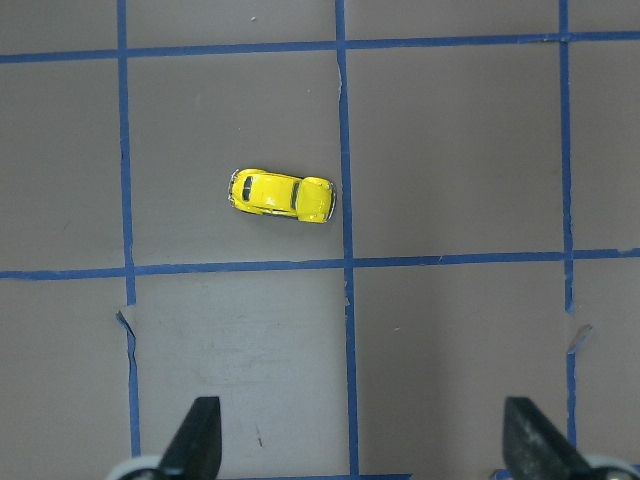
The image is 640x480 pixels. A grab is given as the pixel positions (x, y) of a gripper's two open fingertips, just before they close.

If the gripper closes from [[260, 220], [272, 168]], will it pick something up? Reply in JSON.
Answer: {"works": true}

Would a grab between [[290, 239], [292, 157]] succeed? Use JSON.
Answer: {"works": true}

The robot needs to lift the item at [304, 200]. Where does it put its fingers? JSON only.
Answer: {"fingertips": [[277, 226], [286, 167]]}

